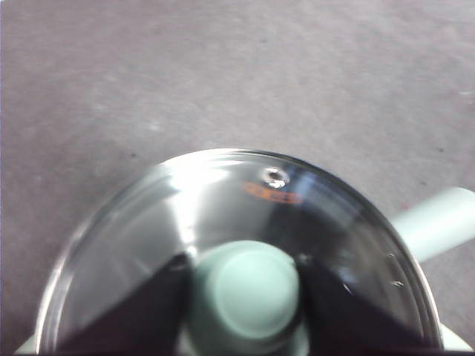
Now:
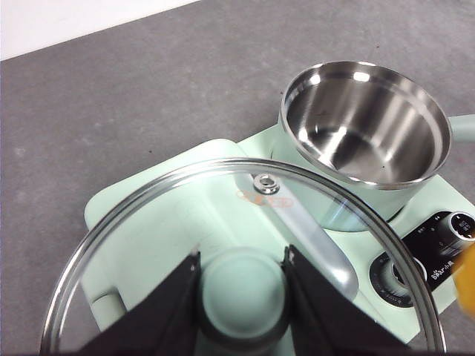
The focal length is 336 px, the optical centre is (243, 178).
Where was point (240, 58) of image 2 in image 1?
[57, 105]
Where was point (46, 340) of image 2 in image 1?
moved
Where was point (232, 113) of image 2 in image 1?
[51, 219]
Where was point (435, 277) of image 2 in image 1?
out of view
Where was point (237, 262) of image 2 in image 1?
moved
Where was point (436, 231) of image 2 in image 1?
out of view
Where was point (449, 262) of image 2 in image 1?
out of view
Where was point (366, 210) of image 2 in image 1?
moved
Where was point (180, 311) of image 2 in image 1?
on the gripper
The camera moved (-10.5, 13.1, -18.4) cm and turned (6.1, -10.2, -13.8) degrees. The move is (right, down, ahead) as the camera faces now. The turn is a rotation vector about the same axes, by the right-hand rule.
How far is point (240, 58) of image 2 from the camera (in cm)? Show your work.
Match in image 1: (57, 105)
Lens distortion: small
Corrected for the turn = (57, 105) rotated by (-6.1, 10.2, 13.8) degrees = (147, 114)
Disparity in x = 147 − 240 = -93 px
Pixels from centre = 147 − 243 = -96 px
Depth = (focal length × move right − pixels from centre × move ahead) / disparity = (336 × (-10.5) − (-96) × (-18.4)) / (-93) = (-3528 − 1766.4) / (-93) = -5294.4 / (-93) = 56.9 cm
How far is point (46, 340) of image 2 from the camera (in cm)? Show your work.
Match in image 1: it moved, so can't triangulate
Depth by eye ≈ 13.4 cm
